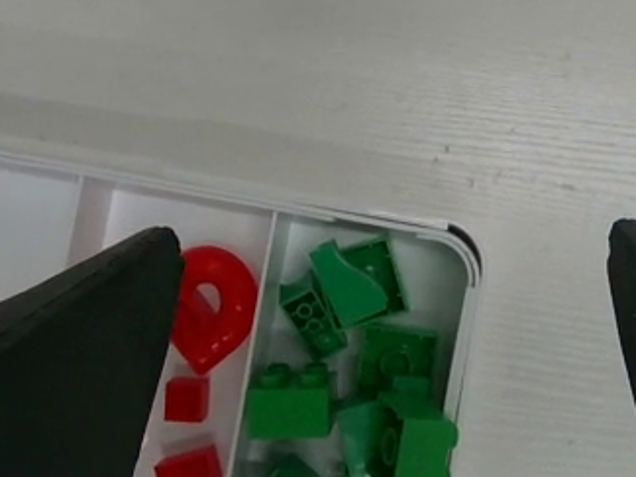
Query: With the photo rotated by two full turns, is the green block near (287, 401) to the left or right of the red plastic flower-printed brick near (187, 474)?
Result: Right
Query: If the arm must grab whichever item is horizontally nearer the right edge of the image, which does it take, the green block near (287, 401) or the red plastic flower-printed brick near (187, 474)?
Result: The green block
